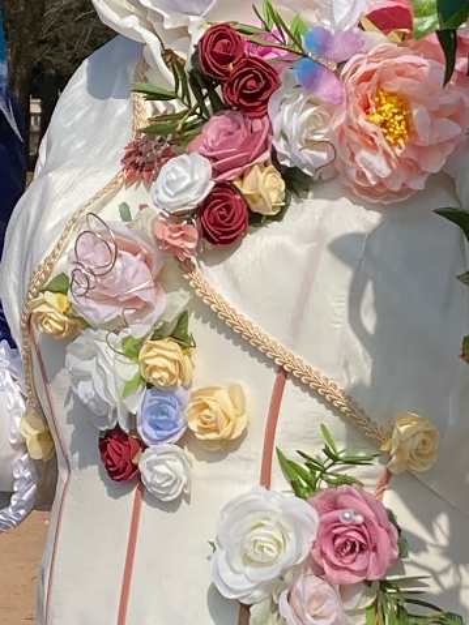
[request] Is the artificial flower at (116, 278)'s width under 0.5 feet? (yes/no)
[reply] yes
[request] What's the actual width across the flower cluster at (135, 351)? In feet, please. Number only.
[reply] 0.4
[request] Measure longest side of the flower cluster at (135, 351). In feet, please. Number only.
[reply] 0.7
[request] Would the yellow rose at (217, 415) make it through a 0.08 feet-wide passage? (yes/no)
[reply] no
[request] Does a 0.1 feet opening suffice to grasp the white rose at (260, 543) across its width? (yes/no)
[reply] no
